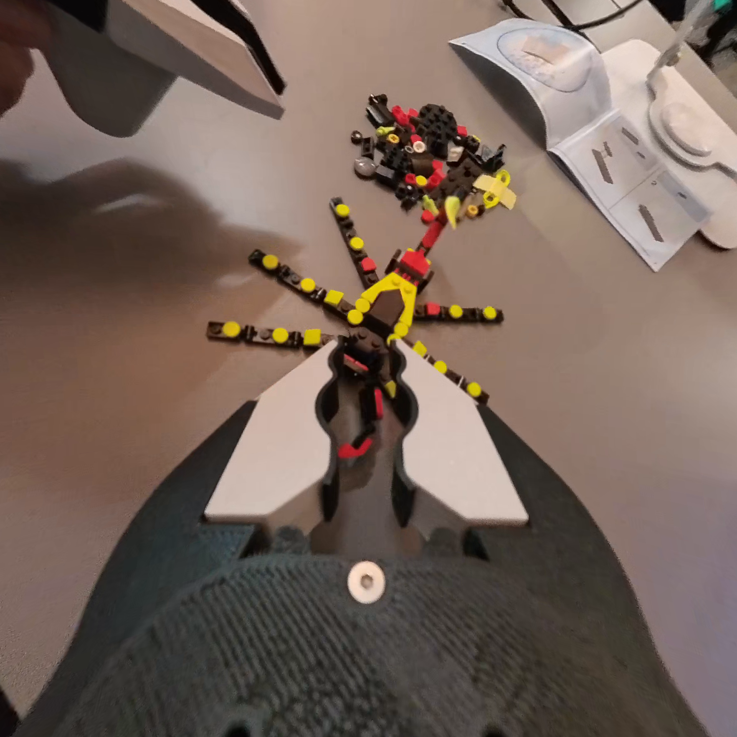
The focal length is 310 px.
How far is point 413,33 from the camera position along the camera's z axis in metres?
0.260

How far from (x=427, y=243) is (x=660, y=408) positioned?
20.4 cm

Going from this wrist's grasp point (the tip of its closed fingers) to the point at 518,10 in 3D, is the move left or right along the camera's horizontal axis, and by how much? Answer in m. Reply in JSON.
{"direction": "right", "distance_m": 0.144}

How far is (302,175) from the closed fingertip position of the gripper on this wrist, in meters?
0.127

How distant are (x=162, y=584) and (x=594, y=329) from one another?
27.0 cm

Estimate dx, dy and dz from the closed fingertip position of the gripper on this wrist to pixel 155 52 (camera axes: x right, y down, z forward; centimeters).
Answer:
(-7.0, -9.0, -5.1)

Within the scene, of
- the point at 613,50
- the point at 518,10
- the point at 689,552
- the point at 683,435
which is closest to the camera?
the point at 689,552

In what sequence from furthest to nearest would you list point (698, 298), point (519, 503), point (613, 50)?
1. point (613, 50)
2. point (698, 298)
3. point (519, 503)

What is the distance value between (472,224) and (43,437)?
0.268 m

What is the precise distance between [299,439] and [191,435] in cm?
9.5

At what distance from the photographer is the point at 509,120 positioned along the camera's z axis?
26.1 cm

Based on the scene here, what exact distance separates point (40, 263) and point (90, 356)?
0.177 feet

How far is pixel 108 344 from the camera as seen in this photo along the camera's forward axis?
5.86 inches

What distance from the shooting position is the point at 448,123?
0.780ft

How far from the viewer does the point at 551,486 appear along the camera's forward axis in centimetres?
7.0

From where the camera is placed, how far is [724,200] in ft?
0.973

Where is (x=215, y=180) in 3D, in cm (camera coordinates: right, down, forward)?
(-9.1, -11.2, 18.4)

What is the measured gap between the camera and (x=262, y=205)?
18.7 centimetres

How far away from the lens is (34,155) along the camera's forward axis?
0.163 m

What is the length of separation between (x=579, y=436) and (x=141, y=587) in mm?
227

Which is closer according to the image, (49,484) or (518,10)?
(49,484)

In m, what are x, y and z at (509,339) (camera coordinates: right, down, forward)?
(0.094, -0.019, 0.205)

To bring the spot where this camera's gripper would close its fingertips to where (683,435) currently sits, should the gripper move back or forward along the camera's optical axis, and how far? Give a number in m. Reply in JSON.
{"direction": "forward", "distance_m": 0.065}

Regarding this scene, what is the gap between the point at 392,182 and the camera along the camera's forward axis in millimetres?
208

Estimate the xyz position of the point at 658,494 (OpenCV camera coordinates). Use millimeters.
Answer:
(188, 82, 200)

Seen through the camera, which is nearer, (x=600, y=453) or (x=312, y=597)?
(x=312, y=597)

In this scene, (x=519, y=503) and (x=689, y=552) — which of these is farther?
(x=689, y=552)
